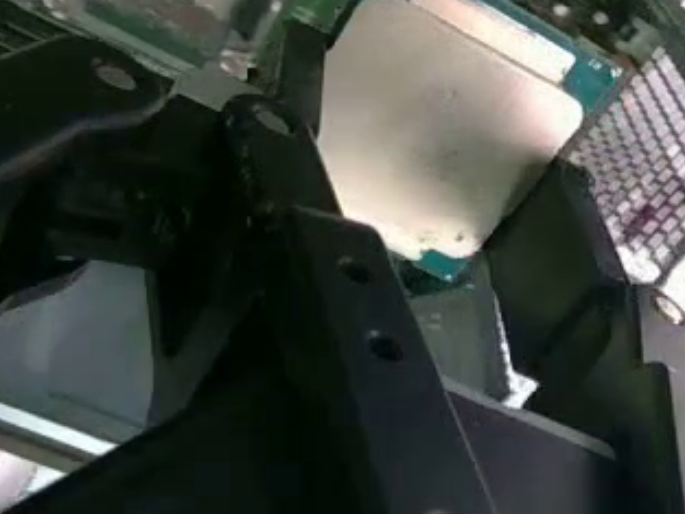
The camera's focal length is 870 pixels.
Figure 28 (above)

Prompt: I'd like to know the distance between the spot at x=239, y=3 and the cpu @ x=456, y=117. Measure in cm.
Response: 21.4

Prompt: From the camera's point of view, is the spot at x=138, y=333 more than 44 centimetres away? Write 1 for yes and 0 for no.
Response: 0

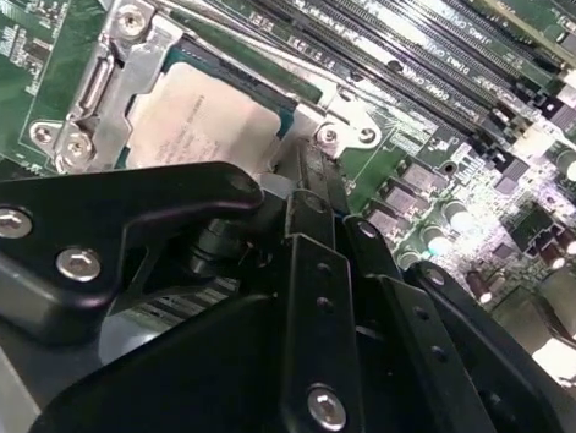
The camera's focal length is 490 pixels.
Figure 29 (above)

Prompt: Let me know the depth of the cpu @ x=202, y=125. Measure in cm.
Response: 15.4

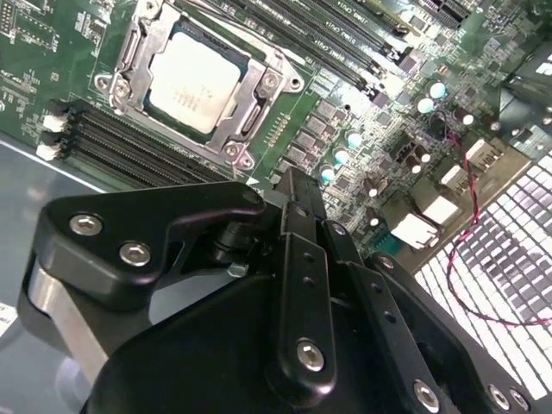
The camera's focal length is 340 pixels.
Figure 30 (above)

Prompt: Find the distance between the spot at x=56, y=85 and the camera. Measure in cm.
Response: 19.8

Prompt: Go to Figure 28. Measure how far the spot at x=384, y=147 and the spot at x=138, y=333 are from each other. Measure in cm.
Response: 19.8

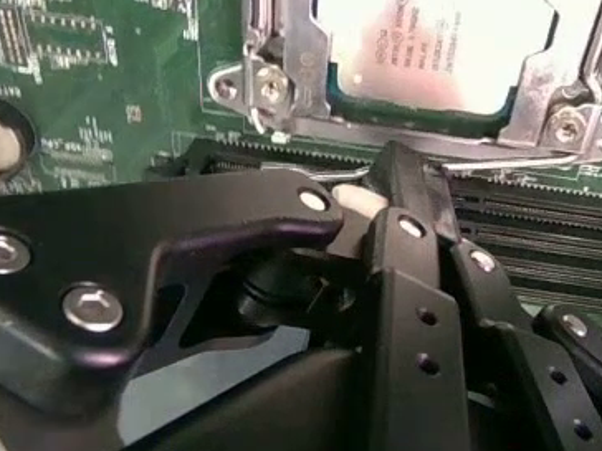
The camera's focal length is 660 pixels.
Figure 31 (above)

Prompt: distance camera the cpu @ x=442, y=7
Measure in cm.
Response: 13.4

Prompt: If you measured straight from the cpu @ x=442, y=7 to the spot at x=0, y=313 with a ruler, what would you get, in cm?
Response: 10.5

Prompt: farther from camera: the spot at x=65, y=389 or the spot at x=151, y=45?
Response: spot at x=151, y=45

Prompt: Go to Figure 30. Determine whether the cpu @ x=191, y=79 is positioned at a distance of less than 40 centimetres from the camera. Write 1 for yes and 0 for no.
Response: 1

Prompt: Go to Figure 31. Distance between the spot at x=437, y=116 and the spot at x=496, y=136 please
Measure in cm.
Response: 1.5

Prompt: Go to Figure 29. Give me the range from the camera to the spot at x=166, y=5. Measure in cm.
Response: 14.0

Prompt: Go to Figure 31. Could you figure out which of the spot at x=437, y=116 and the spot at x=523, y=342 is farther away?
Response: spot at x=437, y=116

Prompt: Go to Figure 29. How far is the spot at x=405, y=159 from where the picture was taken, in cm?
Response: 16.9

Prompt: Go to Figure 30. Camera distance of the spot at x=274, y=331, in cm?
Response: 6.7

